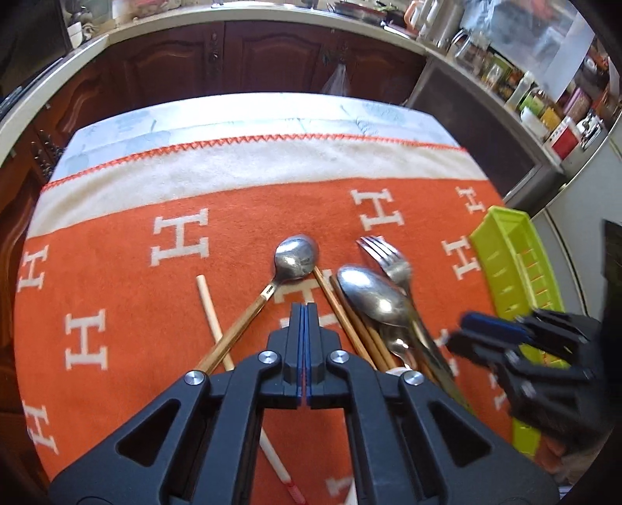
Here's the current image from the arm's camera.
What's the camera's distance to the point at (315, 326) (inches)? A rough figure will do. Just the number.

4

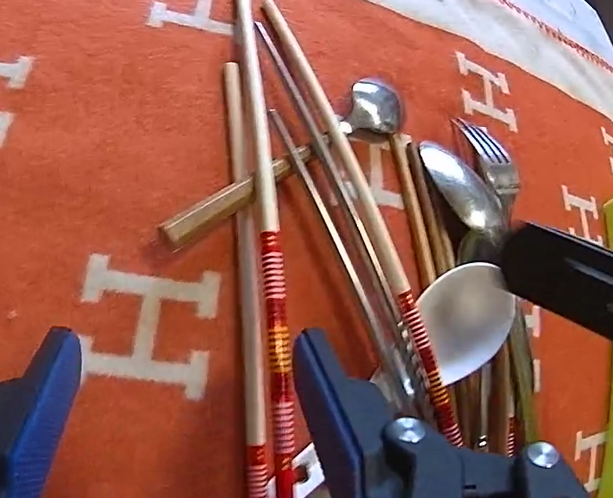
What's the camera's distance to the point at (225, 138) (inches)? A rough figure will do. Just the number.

7

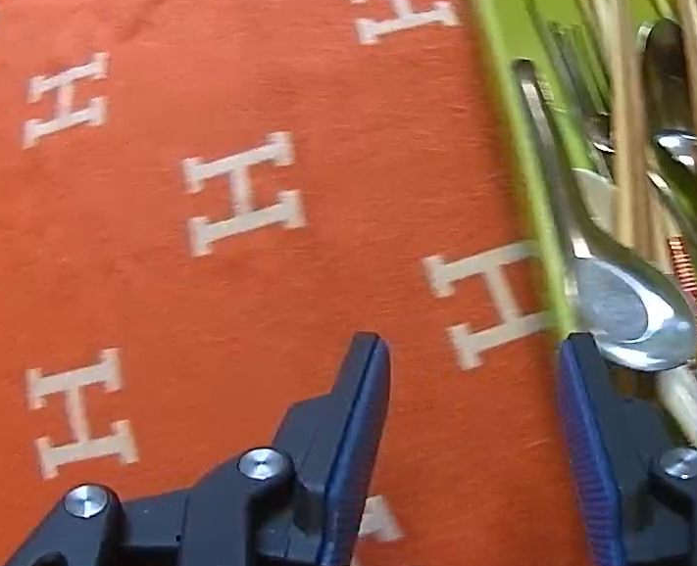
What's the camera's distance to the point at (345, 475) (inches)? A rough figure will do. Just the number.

3

